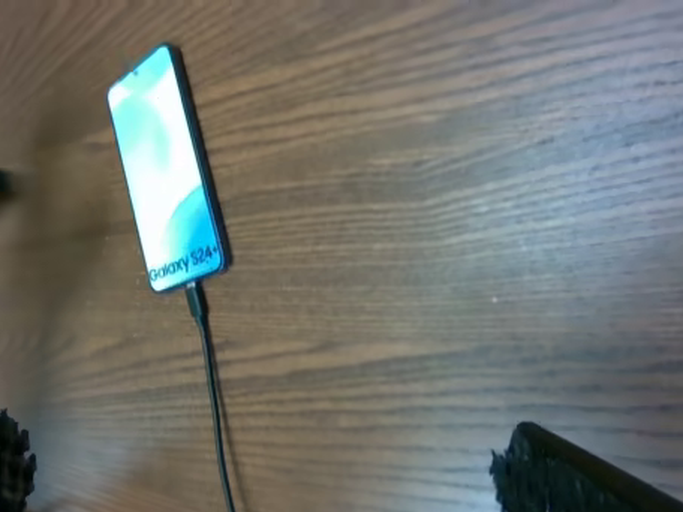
longest dimension the phone at (175, 208)
(in centimetres)
=> 15.5
What's the camera depth reading for the phone at (175, 208) (centimetres)?
=> 32.5
